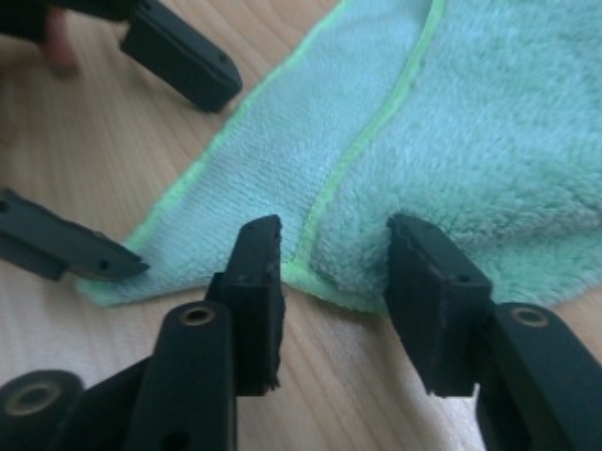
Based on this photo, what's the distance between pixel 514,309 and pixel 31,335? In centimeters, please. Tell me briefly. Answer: The Euclidean distance from pixel 514,309 to pixel 31,335 measures 13.3 cm.
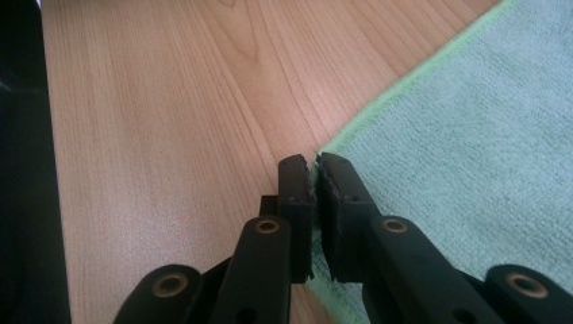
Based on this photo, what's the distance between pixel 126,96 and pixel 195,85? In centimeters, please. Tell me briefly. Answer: The Euclidean distance from pixel 126,96 to pixel 195,85 measures 3.3 cm.
